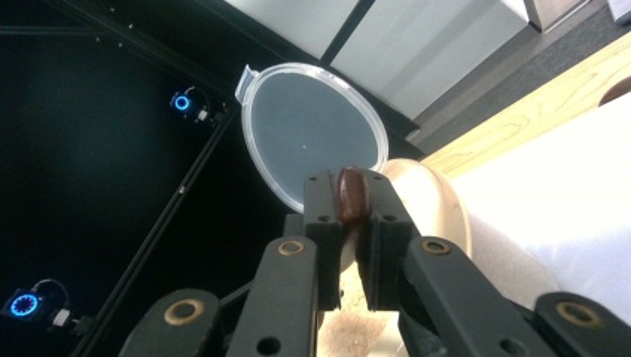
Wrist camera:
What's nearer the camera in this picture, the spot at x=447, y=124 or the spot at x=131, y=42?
The spot at x=131, y=42 sits closer.
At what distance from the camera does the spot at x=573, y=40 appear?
Roughly 132 centimeters from the viewpoint.
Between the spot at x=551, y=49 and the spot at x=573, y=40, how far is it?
Roughly 9 centimeters in a straight line.
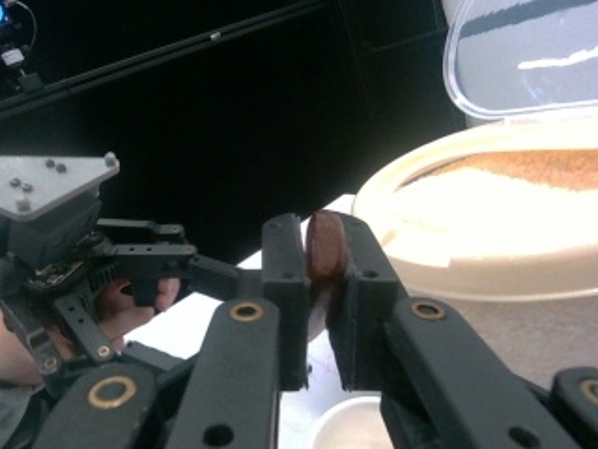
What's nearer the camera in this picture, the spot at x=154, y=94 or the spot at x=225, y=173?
The spot at x=154, y=94 sits closer.
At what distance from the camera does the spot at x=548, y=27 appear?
Roughly 28 centimeters from the viewpoint.
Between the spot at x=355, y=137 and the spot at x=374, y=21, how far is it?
Roughly 41 centimeters in a straight line.
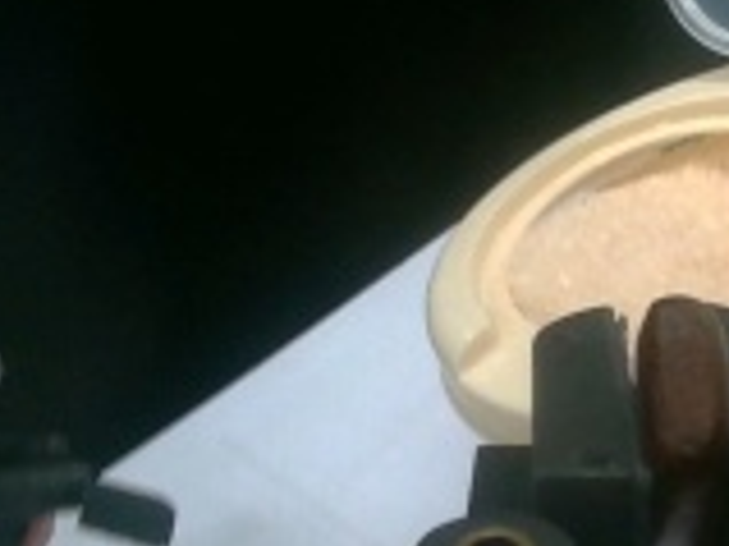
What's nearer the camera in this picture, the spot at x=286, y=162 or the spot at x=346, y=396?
The spot at x=346, y=396 sits closer.
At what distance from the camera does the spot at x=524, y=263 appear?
Roughly 30 centimeters from the viewpoint.
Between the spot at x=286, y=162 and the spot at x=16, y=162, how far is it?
Roughly 33 centimeters in a straight line.
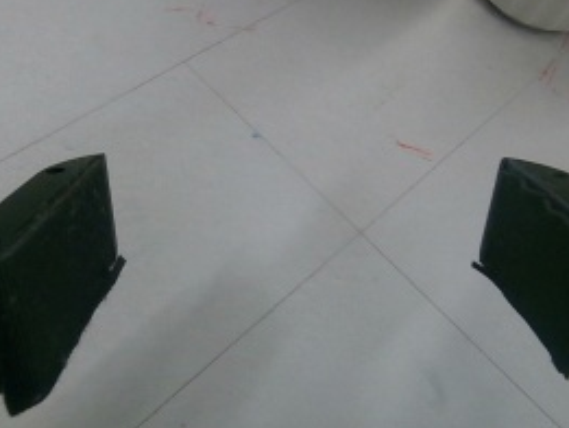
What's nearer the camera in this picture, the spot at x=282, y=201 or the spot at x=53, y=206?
The spot at x=53, y=206 sits closer.
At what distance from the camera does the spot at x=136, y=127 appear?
Roughly 16 centimeters from the viewpoint.
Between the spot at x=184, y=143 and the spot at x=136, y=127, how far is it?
Roughly 2 centimeters in a straight line.
